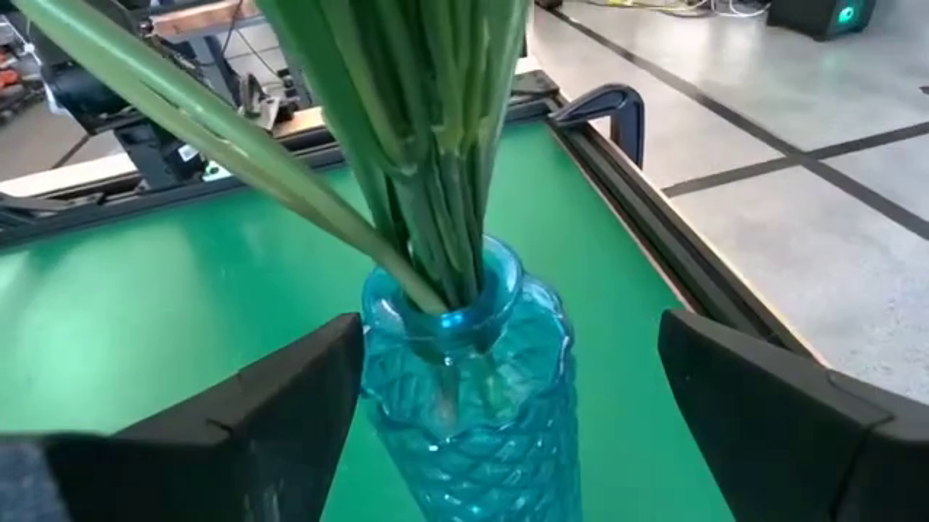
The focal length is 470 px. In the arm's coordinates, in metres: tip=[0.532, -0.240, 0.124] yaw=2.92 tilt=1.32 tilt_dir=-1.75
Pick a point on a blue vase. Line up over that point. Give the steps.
Blue vase: at (463, 390)
Going straight down, the gripper lands at: (508, 338)
Offset right in the image ≈ -0.011 m
Offset up in the image ≈ -0.009 m
Image right, in the arm's axes = (cos(yaw), sin(yaw)) = (cos(2.92), sin(2.92)) = (-0.976, 0.220)
Image up, in the arm's axes = (-sin(yaw), cos(yaw)) = (-0.220, -0.976)
Move = offset right · image right + offset up · image up = -0.011 · (-0.976, 0.220) + (-0.009) · (-0.220, -0.976) = (0.013, 0.006) m
Goal = tip + move = (0.532, -0.240) + (0.013, 0.006) = (0.545, -0.234) m
Distance to move = √(0.013² + 0.006²) = 0.014 m
Lined up already (within 0.02 m)? 0.014 < 0.02, so yes
